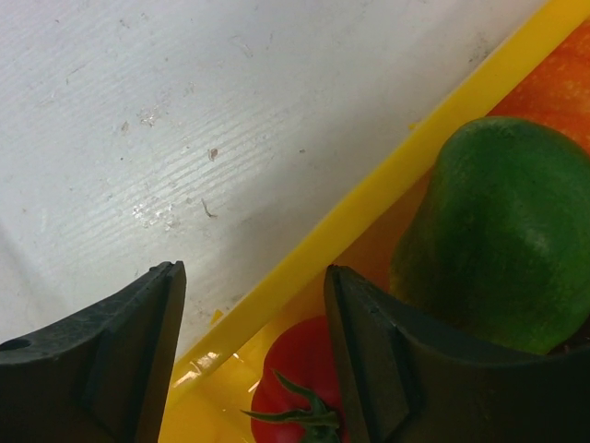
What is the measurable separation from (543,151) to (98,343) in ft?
0.378

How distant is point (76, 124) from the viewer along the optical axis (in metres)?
0.188

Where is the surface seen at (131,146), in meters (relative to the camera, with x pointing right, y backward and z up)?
(-0.081, -0.190, 0.037)

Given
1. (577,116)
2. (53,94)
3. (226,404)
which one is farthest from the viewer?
(226,404)

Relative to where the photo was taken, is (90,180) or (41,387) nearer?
(41,387)

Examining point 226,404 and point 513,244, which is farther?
point 226,404

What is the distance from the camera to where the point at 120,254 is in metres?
0.199

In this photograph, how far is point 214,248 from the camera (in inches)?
7.85

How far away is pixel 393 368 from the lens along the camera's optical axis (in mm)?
77

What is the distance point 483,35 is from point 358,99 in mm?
62

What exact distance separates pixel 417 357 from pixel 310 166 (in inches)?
5.36

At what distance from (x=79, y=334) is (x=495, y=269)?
0.106m

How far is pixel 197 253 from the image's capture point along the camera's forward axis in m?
0.200

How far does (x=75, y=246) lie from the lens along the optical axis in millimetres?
198

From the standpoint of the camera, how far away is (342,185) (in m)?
0.196

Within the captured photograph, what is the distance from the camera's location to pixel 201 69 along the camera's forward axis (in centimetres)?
18.6

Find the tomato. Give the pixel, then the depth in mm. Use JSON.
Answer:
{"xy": [294, 368], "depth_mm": 152}

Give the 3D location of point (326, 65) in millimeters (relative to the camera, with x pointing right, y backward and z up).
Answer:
(14, -187, 72)
